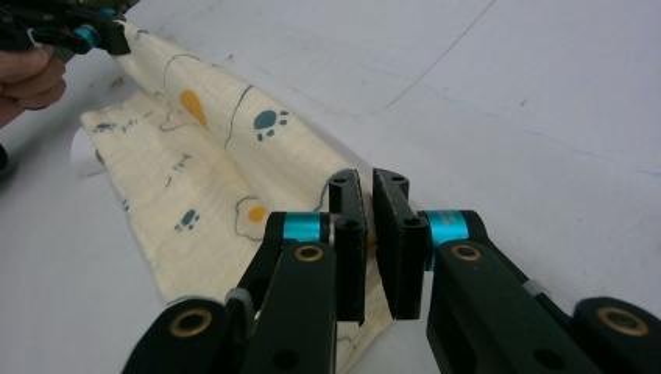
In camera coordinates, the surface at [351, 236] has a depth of 76 millimeters.
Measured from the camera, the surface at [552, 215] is 124 millimeters away.
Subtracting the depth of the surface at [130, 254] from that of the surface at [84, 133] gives 81 millimeters.
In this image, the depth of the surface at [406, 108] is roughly 178 millimeters.
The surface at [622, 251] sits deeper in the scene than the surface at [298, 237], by 26 millimeters.
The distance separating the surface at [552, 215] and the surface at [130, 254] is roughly 221 millimeters.
